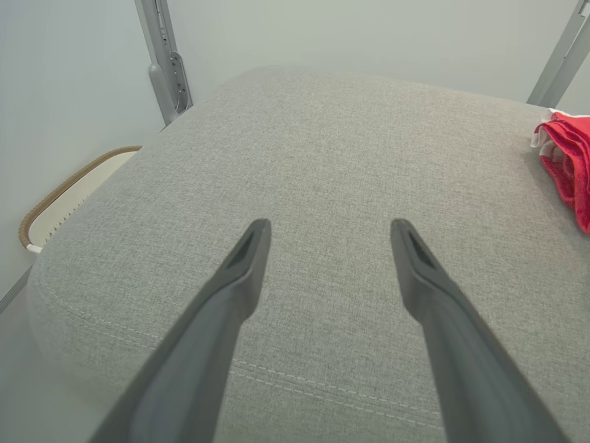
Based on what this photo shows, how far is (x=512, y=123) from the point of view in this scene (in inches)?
14.26

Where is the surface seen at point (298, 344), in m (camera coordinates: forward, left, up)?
(0.204, -0.003, -0.083)

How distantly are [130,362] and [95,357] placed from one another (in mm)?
32

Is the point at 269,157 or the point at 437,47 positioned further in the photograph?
the point at 437,47

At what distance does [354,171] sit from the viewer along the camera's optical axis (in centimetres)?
29.2

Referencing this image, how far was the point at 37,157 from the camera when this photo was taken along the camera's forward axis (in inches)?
20.78

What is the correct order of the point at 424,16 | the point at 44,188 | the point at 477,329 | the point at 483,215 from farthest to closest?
the point at 424,16 → the point at 44,188 → the point at 483,215 → the point at 477,329

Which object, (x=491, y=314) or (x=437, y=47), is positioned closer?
(x=491, y=314)

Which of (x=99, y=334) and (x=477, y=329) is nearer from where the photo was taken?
(x=477, y=329)

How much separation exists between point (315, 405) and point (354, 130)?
275mm

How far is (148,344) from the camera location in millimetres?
217

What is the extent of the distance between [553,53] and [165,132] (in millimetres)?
814

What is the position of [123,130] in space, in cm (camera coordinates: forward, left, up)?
(72.8, 40.3, 21.7)

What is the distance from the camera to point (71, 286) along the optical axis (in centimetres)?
23.9

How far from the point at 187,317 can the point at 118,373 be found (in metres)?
0.20

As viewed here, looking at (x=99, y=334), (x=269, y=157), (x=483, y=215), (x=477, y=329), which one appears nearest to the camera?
(x=477, y=329)

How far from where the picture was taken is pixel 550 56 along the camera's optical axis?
59.7cm

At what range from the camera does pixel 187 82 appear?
0.95 metres

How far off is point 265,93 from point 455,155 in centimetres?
26.9

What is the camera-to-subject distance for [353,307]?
0.21 m

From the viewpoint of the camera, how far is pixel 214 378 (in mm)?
69

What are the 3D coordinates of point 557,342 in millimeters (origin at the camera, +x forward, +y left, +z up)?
(189, -182, -84)

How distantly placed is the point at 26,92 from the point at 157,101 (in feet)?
1.23
